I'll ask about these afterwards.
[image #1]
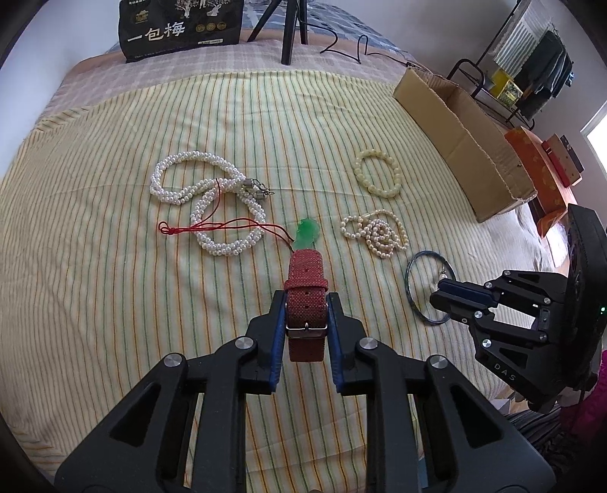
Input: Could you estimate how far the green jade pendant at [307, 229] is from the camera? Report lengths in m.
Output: ~0.179 meters
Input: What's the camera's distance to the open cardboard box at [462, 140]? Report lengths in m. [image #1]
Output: ~0.227 meters
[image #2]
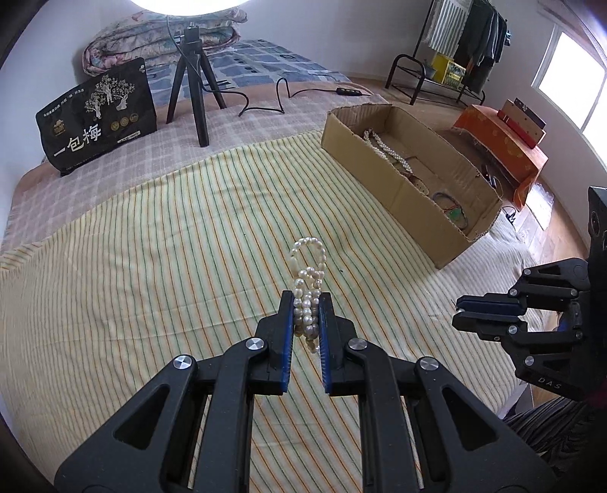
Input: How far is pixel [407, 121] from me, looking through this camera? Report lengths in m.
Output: ~0.353 meters
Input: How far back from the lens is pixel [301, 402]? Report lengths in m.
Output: ~0.157 meters
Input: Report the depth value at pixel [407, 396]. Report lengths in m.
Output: ~0.061 meters
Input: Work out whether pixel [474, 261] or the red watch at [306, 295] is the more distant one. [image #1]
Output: pixel [474, 261]
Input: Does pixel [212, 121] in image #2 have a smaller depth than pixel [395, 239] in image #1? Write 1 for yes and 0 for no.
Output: 0
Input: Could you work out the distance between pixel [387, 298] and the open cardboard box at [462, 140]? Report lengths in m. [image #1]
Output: ~0.224 meters
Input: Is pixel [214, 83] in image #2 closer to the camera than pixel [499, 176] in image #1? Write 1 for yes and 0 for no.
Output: 0
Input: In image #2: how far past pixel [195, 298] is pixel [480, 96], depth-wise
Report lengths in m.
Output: ~1.625 meters
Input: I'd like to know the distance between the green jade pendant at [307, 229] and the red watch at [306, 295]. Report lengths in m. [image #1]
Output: ~0.076 meters
